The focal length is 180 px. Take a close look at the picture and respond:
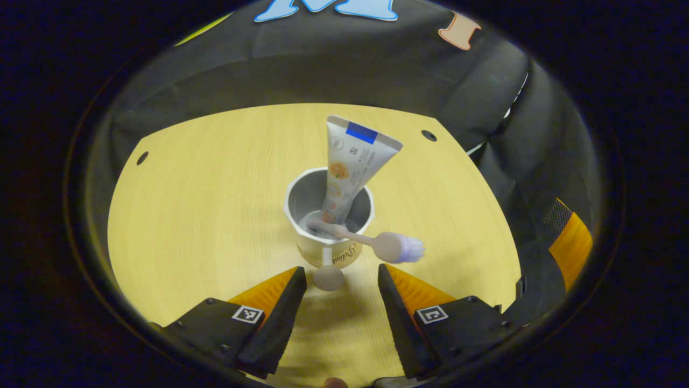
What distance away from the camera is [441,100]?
0.307 m

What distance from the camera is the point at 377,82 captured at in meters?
0.326

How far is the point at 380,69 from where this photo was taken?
0.953ft

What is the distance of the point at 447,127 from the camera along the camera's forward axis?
1.216ft

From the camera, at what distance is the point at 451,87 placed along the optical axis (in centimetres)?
26.0

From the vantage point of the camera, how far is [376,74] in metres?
0.305

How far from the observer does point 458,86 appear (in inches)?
9.79

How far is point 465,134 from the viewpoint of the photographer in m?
0.358

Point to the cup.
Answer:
[310,245]

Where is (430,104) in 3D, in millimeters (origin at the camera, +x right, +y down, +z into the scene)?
(218, -266, 333)
